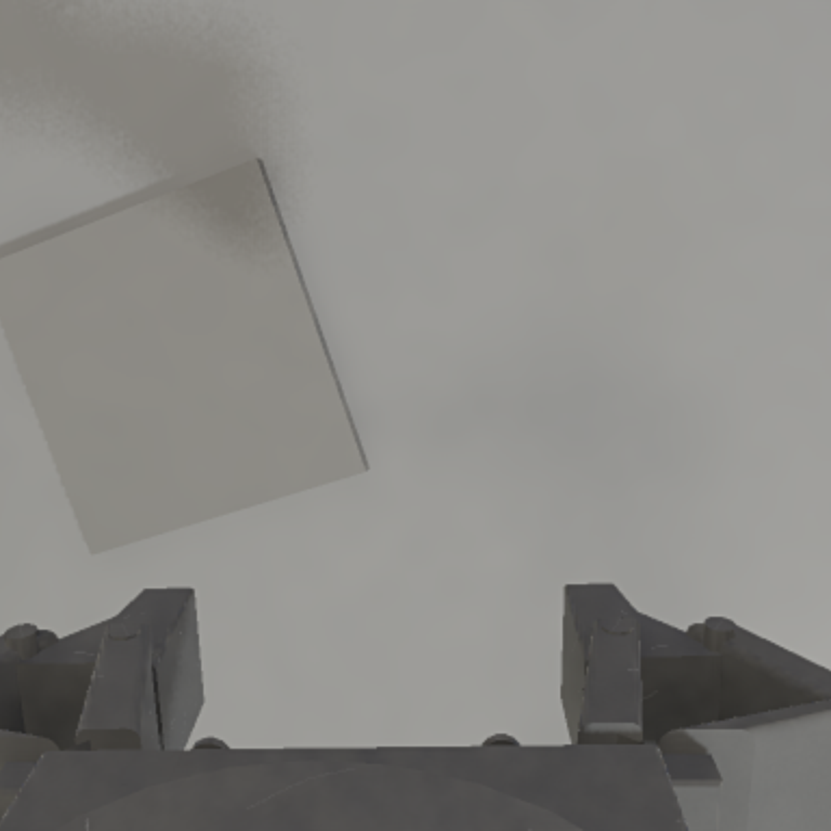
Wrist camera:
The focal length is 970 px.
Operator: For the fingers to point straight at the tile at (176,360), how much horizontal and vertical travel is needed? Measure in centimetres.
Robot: 6.4 left, 2.1 up
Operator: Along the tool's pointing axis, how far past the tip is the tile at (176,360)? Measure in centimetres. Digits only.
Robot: 12.1
